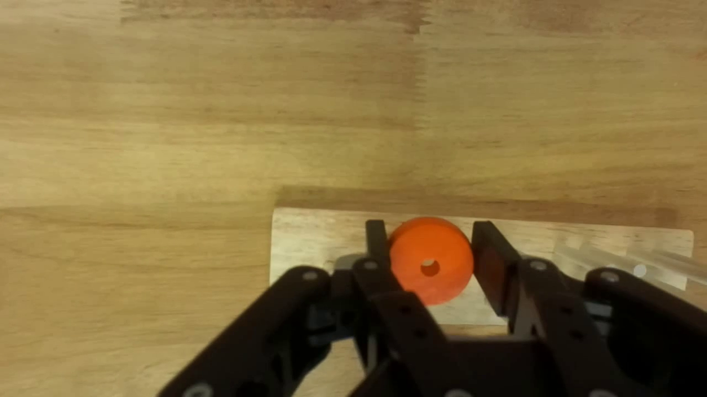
distance camera the surface at (506, 144)
Answer in centimetres.
20.1 centimetres
distance camera the long rectangular light-wood board @ (312, 234)
Answer in centimetres.
18.8 centimetres
distance camera the surface at (317, 321)
Answer in centimetres.
11.5 centimetres
distance camera the surface at (227, 265)
Answer in centimetres.
19.2 centimetres
distance camera the surface at (137, 223)
Answer in centimetres.
18.4 centimetres
distance camera the surface at (565, 20)
Answer in centimetres.
19.7 centimetres
For this image, determine the depth of the surface at (168, 318). Answer in centimetres.
19.2 centimetres
